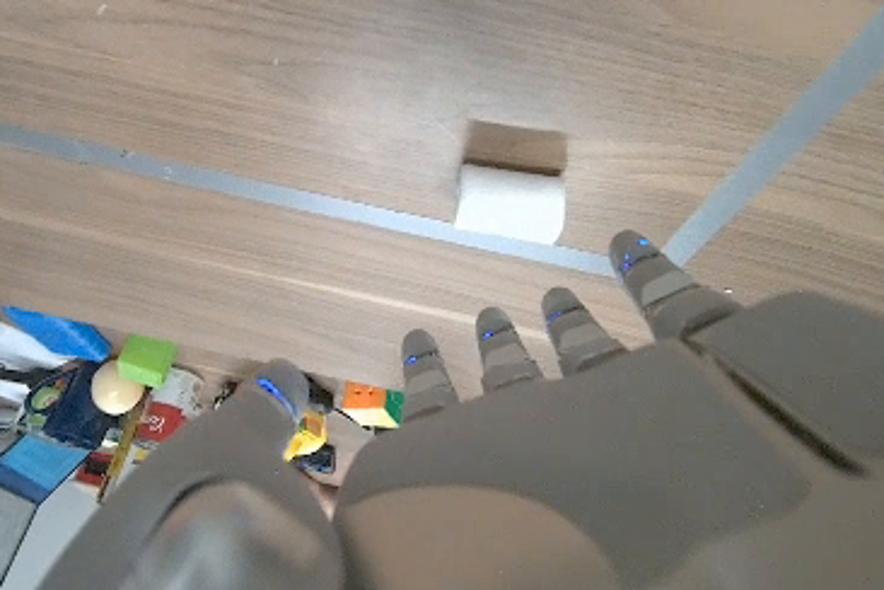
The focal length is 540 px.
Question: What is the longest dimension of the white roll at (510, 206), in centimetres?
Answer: approx. 5.3 cm

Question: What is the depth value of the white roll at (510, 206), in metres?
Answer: approx. 0.272 m

